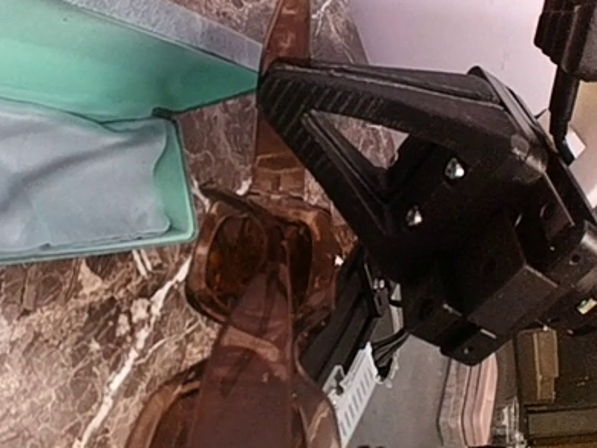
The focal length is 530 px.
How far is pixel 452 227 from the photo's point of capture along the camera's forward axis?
0.164 metres

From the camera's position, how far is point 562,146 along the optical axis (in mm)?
167

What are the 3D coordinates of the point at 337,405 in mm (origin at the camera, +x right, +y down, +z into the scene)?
(34, 148, 413)

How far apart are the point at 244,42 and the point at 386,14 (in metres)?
0.539

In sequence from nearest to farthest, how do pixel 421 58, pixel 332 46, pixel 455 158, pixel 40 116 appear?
1. pixel 455 158
2. pixel 40 116
3. pixel 332 46
4. pixel 421 58

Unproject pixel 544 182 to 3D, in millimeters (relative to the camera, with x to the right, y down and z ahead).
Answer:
(78, -12, 155)

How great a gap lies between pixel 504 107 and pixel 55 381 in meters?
0.202

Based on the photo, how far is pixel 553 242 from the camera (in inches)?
5.62

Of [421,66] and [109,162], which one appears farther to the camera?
[421,66]

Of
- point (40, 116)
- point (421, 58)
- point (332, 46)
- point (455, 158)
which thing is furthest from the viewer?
point (421, 58)

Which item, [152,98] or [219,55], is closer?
[219,55]

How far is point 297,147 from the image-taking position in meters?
0.163

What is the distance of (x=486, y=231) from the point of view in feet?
0.529

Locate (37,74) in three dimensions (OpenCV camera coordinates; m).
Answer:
(-0.095, -0.055, 0.171)

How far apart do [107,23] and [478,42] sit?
24.52 inches

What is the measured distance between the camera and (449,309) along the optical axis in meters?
0.156

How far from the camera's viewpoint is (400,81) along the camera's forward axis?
16.2 centimetres

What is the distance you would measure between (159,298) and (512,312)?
0.174 metres

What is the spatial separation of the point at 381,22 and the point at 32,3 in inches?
25.18

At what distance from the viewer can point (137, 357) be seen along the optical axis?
0.785 ft

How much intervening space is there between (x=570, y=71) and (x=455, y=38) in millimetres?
581

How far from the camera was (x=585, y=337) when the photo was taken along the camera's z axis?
0.192m

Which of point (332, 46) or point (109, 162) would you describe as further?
point (332, 46)
